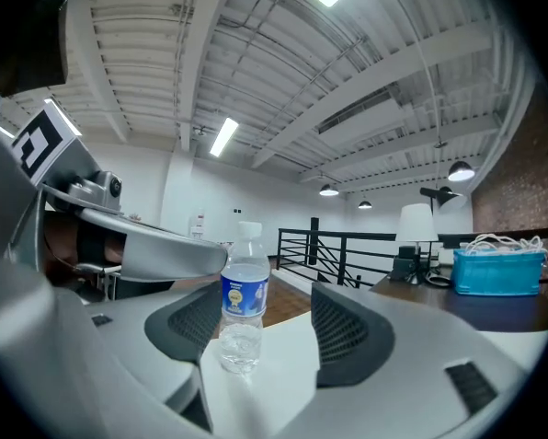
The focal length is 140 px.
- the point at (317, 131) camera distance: 92.2 in
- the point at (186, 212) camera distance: 107.1 in
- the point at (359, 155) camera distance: 108.5 in
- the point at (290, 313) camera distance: 62.7 in
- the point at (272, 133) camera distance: 99.9 in
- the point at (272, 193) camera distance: 154.1 in
